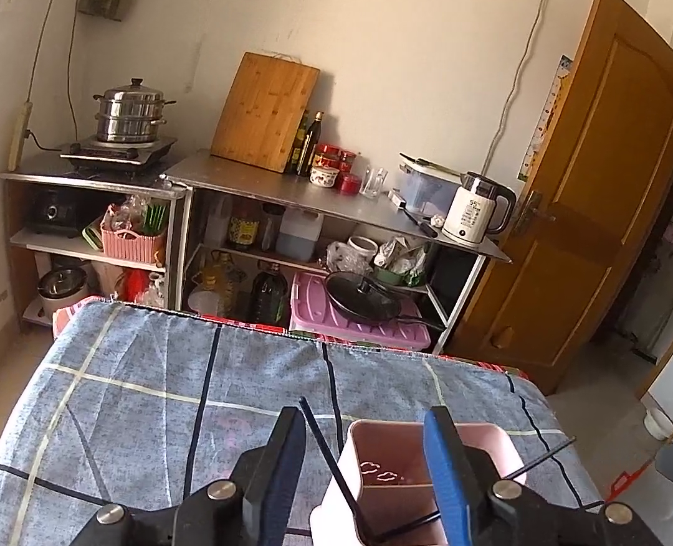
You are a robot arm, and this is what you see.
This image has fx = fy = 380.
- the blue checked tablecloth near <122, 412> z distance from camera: 35.8 centimetres.
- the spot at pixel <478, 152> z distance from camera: 158.3 centimetres.
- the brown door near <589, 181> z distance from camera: 128.7 centimetres.
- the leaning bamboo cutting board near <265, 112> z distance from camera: 138.5 centimetres.
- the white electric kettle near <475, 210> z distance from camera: 121.7 centimetres.
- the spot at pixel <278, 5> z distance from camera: 124.6 centimetres.
